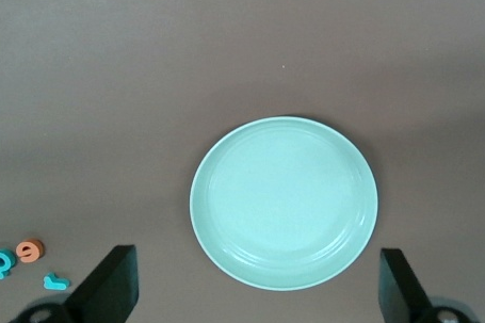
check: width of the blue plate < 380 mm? yes
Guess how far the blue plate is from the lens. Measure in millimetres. 454 mm
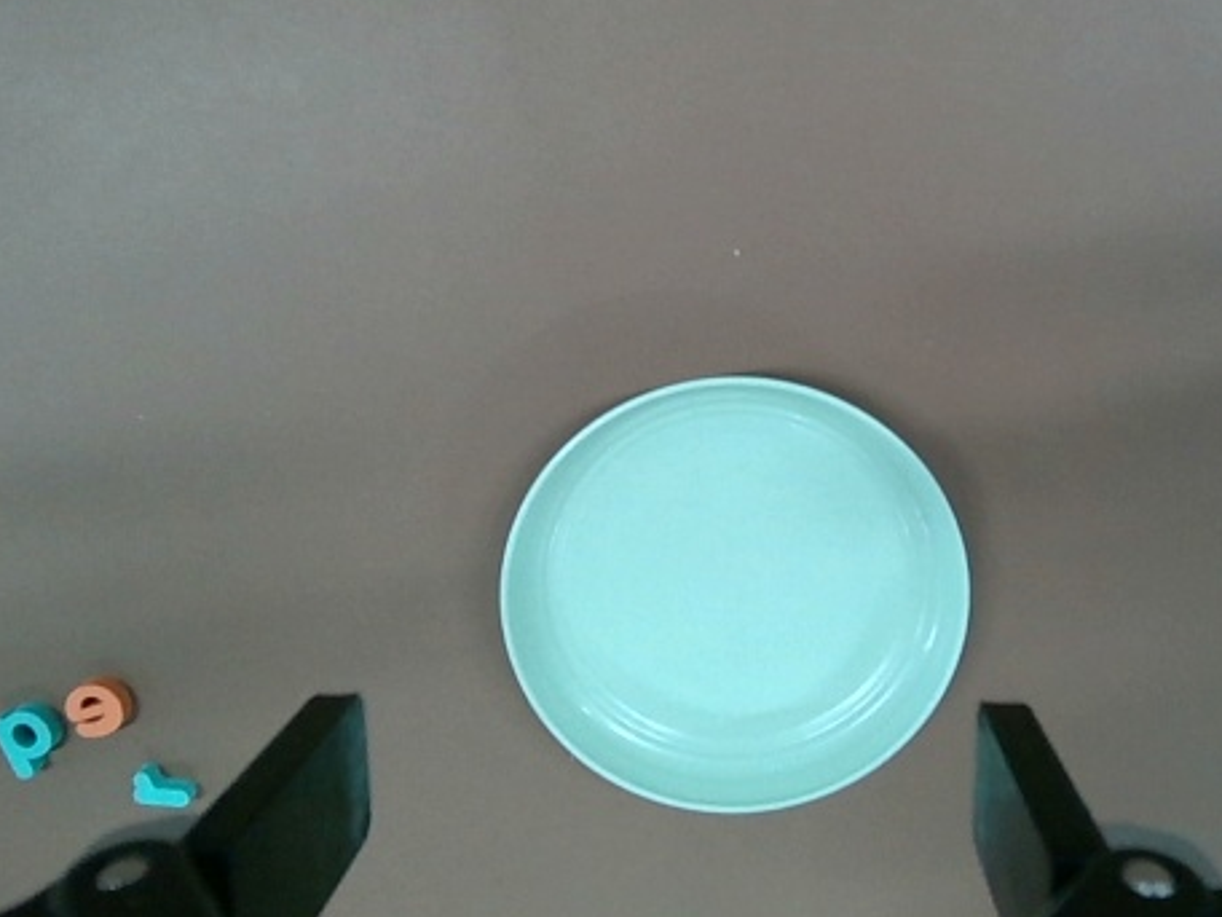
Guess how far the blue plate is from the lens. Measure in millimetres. 458 mm
